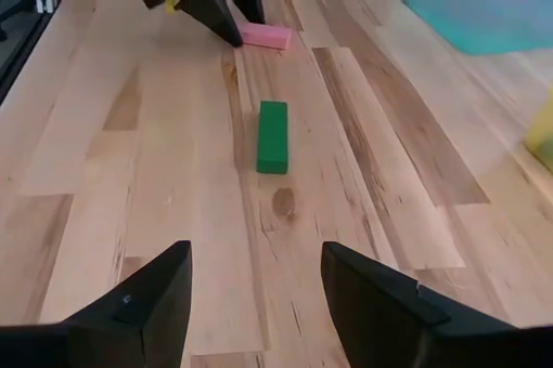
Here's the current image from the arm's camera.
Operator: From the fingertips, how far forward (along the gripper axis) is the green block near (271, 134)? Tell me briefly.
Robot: 18.8 centimetres.
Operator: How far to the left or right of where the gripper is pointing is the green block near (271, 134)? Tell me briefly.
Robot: Estimate: 2.0 centimetres right.
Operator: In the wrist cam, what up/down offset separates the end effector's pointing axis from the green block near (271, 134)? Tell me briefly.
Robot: Looks like 0.2 centimetres up.
